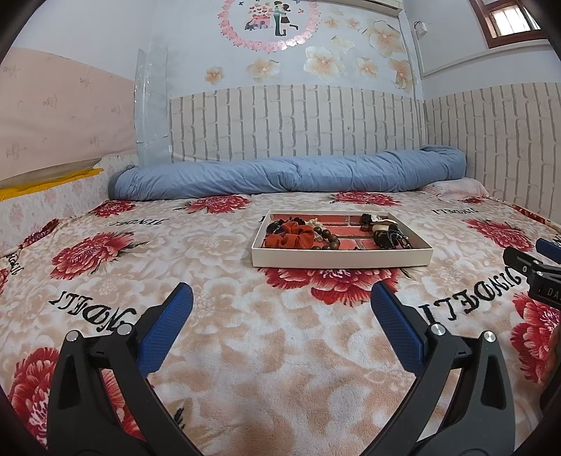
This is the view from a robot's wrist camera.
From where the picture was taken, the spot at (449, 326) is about 18 cm away.
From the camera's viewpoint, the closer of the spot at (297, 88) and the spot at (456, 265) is the spot at (456, 265).
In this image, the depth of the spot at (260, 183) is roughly 93 cm.
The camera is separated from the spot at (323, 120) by 126 cm.
